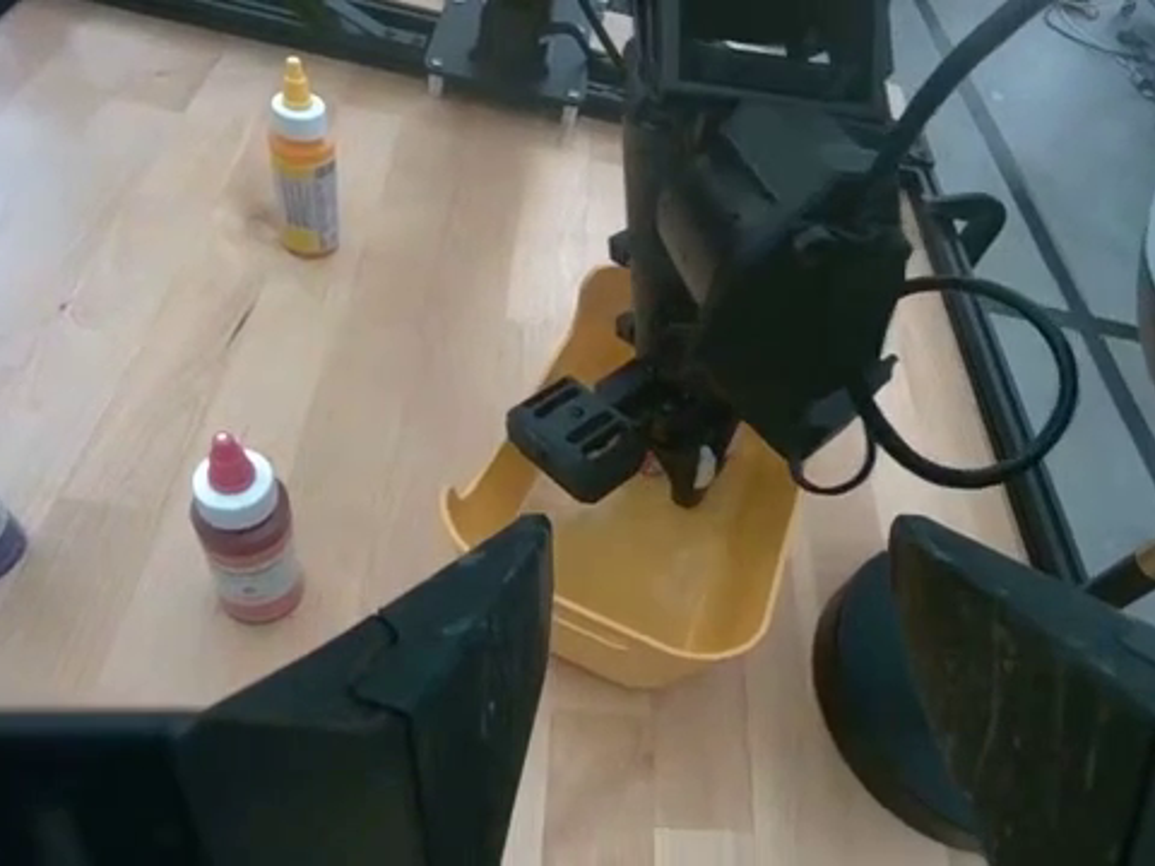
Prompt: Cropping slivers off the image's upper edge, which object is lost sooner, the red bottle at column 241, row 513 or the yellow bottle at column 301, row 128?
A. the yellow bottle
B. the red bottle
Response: A. the yellow bottle

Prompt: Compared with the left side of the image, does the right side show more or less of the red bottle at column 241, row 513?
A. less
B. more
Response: A. less

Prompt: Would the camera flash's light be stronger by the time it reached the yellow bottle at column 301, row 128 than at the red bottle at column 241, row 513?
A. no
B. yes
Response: A. no

